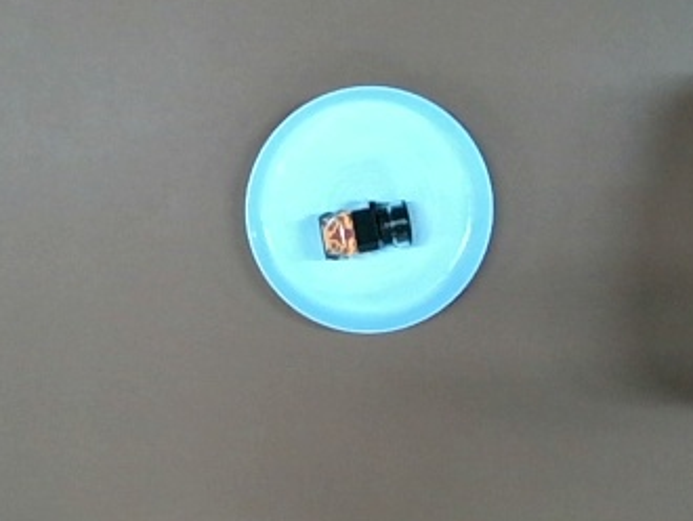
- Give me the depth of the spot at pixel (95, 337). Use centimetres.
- 63.3 cm
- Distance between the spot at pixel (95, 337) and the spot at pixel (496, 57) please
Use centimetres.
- 37.8 cm
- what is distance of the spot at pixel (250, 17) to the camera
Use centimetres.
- 61.5 cm
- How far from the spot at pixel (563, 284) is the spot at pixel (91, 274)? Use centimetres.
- 36.9 cm
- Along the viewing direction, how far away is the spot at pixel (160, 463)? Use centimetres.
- 64.4 cm
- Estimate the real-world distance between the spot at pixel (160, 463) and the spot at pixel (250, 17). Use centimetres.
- 35.6 cm
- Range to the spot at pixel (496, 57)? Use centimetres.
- 62.5 cm
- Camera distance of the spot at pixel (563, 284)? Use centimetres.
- 64.4 cm
